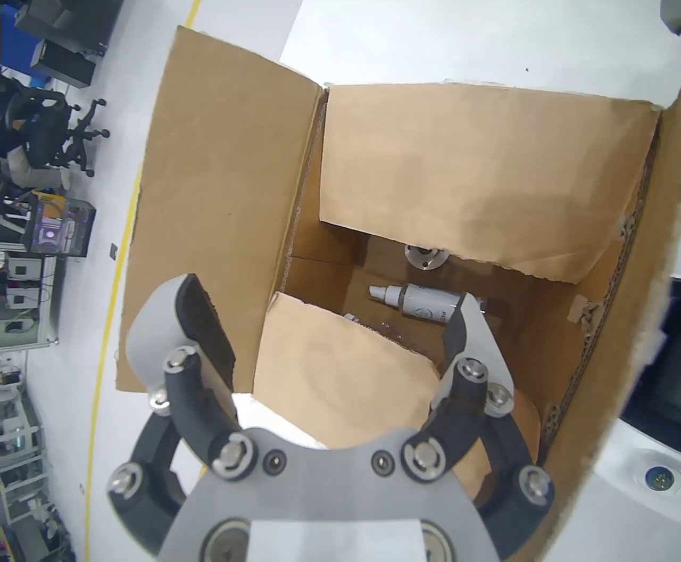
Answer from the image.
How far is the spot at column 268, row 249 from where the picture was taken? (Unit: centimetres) 24.1cm
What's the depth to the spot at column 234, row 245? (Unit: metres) 0.227m
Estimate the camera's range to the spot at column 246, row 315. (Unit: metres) 0.250m
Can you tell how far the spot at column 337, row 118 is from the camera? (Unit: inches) 8.6in
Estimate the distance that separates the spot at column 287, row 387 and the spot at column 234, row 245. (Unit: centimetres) 13.9cm
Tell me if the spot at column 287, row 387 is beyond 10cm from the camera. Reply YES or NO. YES
